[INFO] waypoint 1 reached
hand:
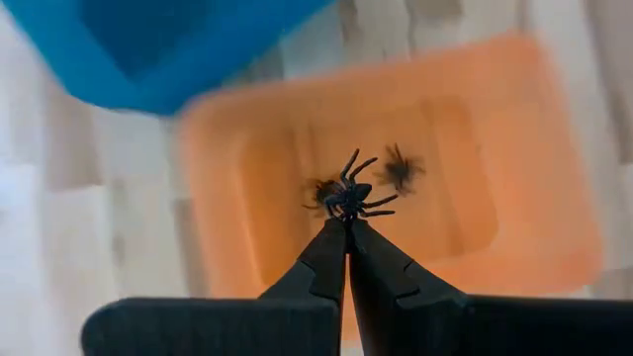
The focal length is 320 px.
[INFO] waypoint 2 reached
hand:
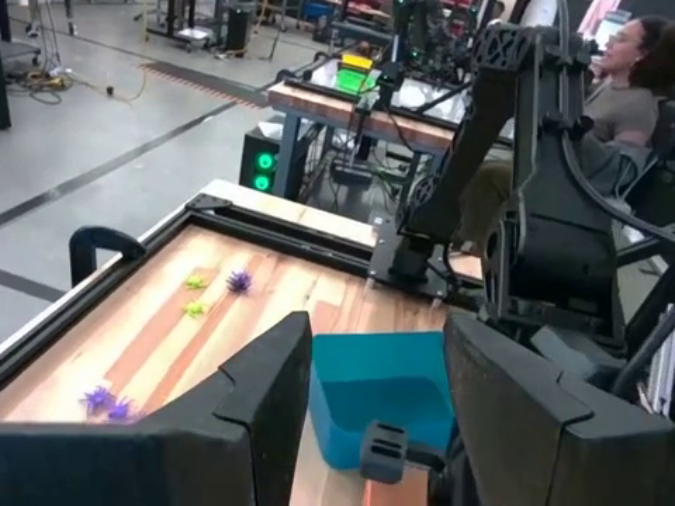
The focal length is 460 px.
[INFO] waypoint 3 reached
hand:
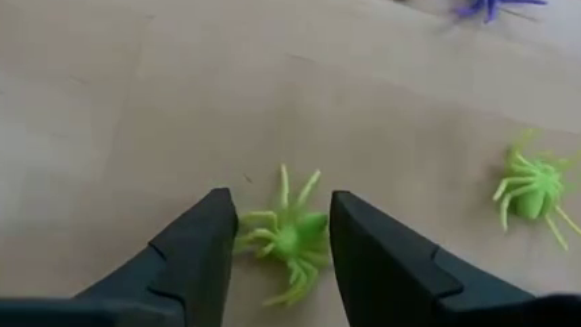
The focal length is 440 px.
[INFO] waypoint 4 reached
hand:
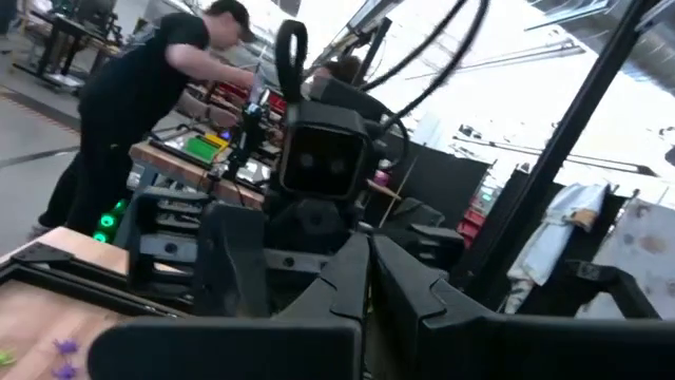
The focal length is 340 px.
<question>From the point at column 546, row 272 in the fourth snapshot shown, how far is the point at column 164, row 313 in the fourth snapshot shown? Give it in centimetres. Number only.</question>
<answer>237.4</answer>
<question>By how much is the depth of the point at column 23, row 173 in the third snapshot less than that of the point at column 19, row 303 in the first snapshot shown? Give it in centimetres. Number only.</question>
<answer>11.2</answer>
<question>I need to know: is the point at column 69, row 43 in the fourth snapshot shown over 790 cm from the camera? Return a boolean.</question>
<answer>false</answer>
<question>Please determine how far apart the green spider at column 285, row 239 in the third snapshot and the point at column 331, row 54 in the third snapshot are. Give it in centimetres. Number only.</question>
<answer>4.7</answer>
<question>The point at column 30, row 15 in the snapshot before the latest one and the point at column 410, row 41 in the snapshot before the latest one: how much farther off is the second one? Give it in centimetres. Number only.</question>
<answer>2.7</answer>
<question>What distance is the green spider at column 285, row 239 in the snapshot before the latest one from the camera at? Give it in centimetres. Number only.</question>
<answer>10.6</answer>
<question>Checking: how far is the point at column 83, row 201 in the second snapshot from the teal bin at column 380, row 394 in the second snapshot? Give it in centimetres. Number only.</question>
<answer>237.6</answer>
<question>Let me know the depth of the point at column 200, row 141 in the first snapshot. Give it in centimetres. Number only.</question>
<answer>21.2</answer>
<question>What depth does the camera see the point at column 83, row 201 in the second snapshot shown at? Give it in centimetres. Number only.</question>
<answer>240.4</answer>
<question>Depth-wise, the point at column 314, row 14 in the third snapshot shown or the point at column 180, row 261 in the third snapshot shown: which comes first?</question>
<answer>point at column 180, row 261 in the third snapshot shown</answer>
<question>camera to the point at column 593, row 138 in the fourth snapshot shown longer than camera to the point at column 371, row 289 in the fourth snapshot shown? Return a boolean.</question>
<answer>true</answer>
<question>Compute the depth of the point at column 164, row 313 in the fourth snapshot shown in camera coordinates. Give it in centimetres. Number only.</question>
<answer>57.3</answer>
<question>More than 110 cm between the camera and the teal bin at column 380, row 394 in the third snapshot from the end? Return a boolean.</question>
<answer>false</answer>
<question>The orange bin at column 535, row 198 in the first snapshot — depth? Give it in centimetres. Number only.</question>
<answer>21.9</answer>
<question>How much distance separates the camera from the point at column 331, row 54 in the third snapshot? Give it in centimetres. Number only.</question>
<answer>11.1</answer>
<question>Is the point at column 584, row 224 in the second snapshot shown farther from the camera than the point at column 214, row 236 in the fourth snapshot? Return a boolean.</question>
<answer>true</answer>
